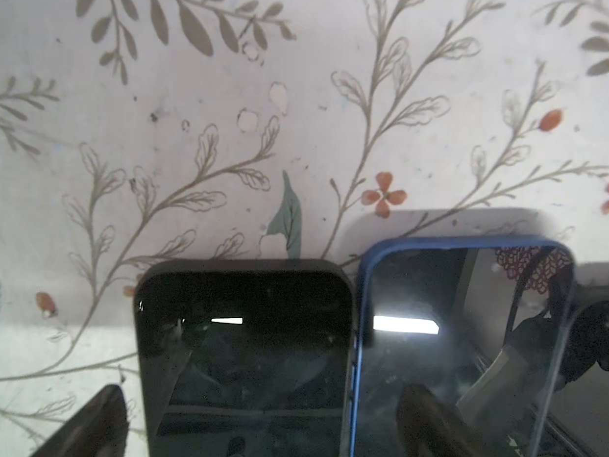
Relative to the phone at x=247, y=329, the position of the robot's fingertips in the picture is lower.
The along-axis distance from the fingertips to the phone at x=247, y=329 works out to 1.9 centimeters.
